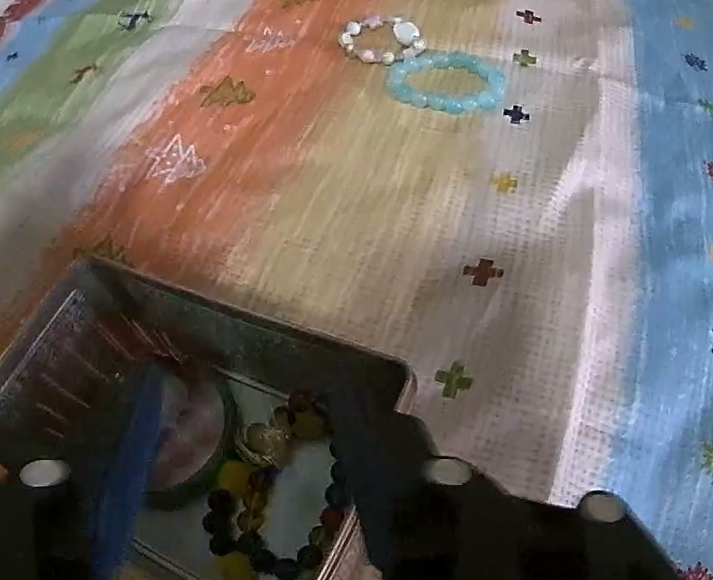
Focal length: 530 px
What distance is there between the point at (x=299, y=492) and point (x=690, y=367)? Roughly 18.9 cm in a straight line.
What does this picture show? It shows beaded bracelets on a striped, patterned cloth and in a rectangular container, seen past a dark gripper.
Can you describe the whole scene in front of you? A colourful striped cloth with small crosses and scribbled shapes is spread out below me. Two beaded bracelets, one light blue and one mostly white, lie on it towards the top of the view. Nearer to me is a rectangular container holding a multicoloured beaded bracelet and a round object, with dark gripper parts in front of it.
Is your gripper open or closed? My gripper looks open.
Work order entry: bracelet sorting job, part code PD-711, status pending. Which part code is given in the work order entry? PD-711
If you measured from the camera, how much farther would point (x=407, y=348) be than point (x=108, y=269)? Looks like 4.5 cm.
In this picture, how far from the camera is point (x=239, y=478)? Maybe 20.3 cm.
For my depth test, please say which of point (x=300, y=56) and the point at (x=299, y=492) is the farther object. Point (x=300, y=56) is more distant.
